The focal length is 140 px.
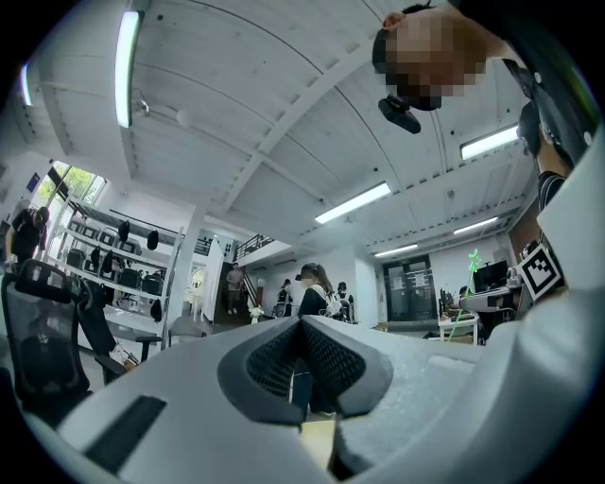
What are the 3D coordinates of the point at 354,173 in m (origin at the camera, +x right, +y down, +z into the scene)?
(0.781, -1.029, 1.940)

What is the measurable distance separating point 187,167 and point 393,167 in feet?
10.531

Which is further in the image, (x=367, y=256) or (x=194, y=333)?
(x=367, y=256)

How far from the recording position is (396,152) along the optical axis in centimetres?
151.1

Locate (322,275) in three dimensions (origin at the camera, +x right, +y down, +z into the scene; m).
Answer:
(0.208, 0.337, 1.426)

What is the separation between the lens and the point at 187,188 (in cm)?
225.9

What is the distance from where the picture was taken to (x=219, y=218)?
265.7 centimetres

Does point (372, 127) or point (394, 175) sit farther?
point (394, 175)

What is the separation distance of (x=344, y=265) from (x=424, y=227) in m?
2.502

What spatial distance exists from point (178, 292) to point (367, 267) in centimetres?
481.8

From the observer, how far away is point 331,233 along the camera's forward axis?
377.6 cm

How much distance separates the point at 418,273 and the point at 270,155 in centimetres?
590.1

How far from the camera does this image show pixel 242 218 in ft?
9.851

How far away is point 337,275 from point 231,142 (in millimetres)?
4036

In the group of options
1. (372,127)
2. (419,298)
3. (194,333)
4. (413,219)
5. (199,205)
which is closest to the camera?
(372,127)

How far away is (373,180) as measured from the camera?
2013 mm

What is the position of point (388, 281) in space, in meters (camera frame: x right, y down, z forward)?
(3.423, 1.552, 5.134)

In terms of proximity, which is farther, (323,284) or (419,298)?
(419,298)

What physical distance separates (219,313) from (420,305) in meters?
6.868

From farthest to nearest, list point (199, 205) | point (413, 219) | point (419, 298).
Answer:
point (419, 298)
point (413, 219)
point (199, 205)

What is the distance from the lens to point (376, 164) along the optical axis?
1749 mm

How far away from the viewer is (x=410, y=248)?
3330 mm

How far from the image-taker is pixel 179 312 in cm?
173.0
